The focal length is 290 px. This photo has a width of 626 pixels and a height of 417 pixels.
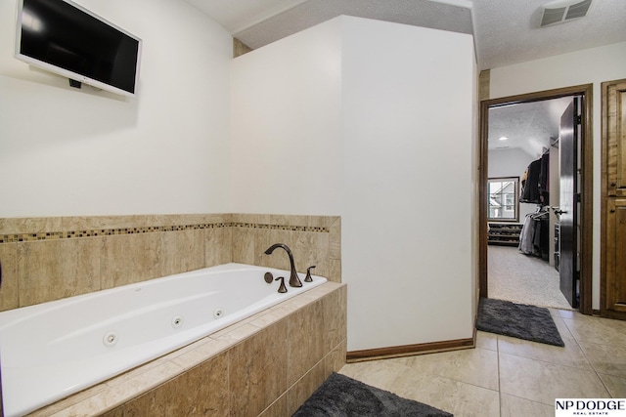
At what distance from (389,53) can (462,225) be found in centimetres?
127

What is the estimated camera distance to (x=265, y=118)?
2.35m

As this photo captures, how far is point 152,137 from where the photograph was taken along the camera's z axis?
6.60 ft

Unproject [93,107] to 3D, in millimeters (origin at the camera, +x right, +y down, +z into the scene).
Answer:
(-1291, -592, 1730)

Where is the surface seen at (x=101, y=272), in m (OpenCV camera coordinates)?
(-1.26, 0.38, 1.75)

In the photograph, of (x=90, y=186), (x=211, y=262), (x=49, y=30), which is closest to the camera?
(x=49, y=30)

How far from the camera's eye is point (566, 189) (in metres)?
3.07

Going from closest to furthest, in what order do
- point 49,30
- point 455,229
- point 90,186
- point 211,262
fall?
1. point 49,30
2. point 90,186
3. point 455,229
4. point 211,262

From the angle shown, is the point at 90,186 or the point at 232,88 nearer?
the point at 90,186

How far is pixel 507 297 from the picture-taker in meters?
3.17

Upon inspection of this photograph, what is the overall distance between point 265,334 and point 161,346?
413 mm

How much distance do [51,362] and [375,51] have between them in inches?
96.2

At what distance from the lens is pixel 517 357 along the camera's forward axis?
1.96 m

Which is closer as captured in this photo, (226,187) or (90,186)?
(90,186)

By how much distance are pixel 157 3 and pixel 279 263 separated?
2031mm

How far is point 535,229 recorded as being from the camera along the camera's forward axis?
17.8 ft

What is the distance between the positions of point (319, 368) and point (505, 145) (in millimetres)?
7020

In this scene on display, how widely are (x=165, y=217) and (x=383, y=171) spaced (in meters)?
1.55

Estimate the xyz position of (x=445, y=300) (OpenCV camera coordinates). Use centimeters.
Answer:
(92, 64, 205)

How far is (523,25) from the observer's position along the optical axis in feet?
7.78

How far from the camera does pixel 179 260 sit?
217 centimetres

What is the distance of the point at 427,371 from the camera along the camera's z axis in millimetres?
1803

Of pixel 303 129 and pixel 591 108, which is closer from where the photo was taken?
pixel 303 129
